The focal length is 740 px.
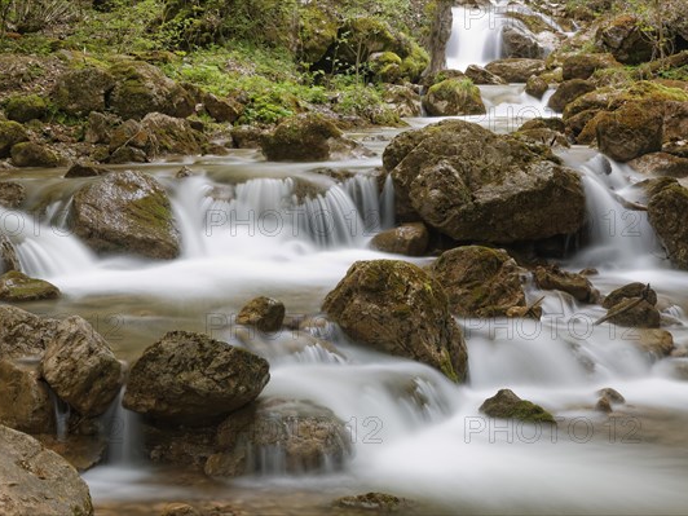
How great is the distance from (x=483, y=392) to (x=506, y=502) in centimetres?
183

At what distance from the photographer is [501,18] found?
100ft

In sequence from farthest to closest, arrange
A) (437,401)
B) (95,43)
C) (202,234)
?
(95,43) > (202,234) > (437,401)

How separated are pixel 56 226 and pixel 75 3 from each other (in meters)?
13.2

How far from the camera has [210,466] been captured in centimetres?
456

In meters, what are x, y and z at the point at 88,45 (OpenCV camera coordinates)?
(-6.09, -5.06, 17.55)

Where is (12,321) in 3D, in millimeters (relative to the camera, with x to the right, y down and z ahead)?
(-2377, 454, 5264)

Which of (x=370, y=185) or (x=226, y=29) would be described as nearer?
(x=370, y=185)

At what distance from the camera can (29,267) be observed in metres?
7.94

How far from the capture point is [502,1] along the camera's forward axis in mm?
35342

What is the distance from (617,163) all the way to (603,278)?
12.1 feet

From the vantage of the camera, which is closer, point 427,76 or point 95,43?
point 95,43

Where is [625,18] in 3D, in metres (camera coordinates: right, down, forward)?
(8.28, -7.04, 21.91)

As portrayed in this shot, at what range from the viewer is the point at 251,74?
61.5ft

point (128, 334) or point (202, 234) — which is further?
point (202, 234)

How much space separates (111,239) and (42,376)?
3902 millimetres

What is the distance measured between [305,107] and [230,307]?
1079cm

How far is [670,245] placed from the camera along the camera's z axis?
31.7 feet

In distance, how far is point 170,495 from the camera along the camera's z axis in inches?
168

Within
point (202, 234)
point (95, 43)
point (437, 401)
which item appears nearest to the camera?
point (437, 401)

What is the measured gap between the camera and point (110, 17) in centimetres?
1844

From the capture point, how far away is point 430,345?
607 cm

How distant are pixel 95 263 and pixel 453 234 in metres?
4.26
